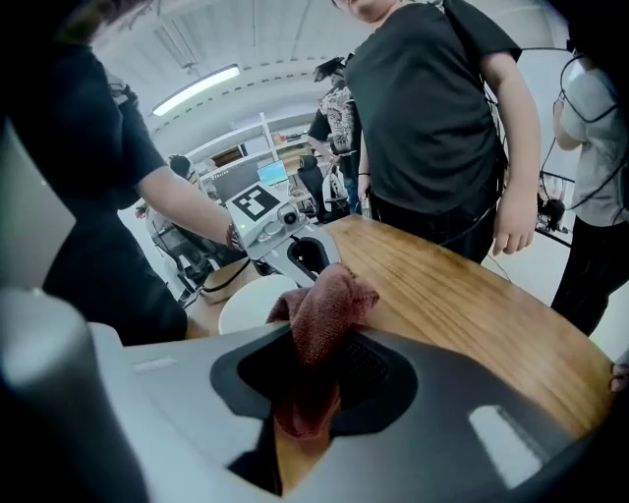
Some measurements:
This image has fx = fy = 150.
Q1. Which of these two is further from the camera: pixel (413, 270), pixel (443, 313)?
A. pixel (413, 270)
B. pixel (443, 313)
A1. A

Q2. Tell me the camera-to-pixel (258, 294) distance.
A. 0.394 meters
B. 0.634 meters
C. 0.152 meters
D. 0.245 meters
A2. C

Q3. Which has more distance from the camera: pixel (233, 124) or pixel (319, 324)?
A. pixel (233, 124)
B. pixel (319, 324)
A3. A

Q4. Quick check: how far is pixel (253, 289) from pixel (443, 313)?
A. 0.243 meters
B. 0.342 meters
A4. A

